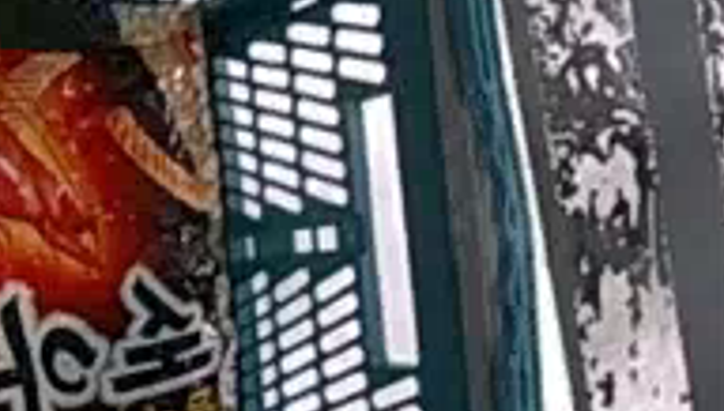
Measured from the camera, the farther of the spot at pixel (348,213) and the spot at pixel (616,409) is the spot at pixel (616,409).
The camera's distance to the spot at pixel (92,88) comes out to 0.27 meters.
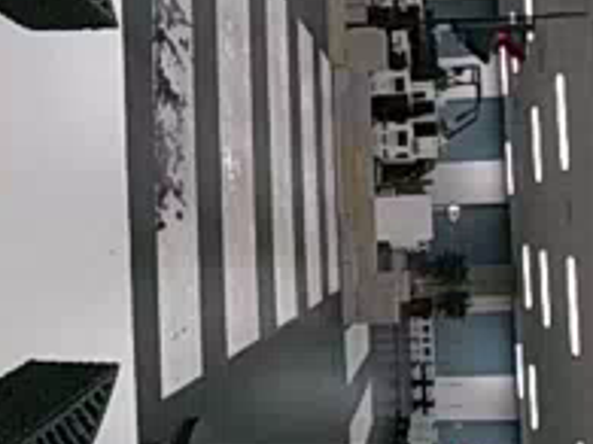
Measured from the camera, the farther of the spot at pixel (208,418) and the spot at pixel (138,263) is the spot at pixel (208,418).
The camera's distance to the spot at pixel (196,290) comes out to 2.85 meters.
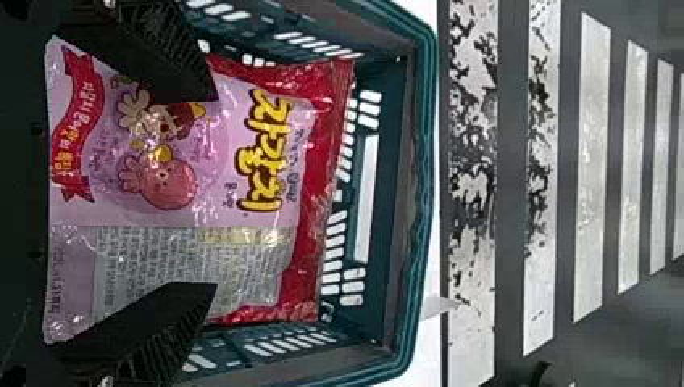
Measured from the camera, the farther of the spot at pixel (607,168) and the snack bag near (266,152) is the spot at pixel (607,168).
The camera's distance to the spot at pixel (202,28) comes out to 0.25 meters.
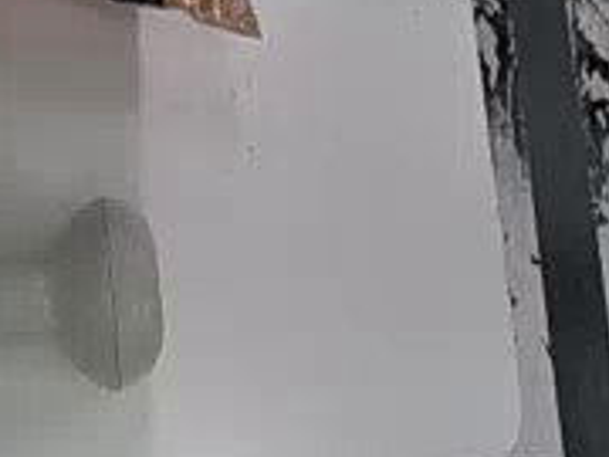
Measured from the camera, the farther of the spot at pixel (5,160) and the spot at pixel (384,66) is the spot at pixel (384,66).
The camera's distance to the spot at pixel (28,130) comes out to 0.29 meters.
